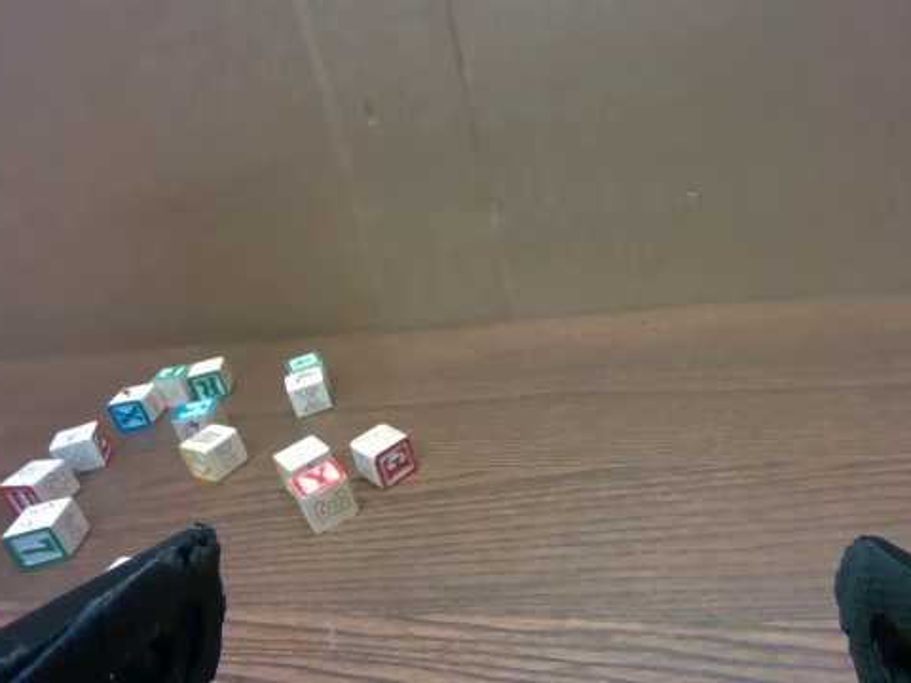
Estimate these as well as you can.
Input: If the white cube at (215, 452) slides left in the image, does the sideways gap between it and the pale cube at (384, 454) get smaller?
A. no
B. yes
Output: A.
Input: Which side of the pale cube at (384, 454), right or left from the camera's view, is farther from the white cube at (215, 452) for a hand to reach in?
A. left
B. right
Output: B.
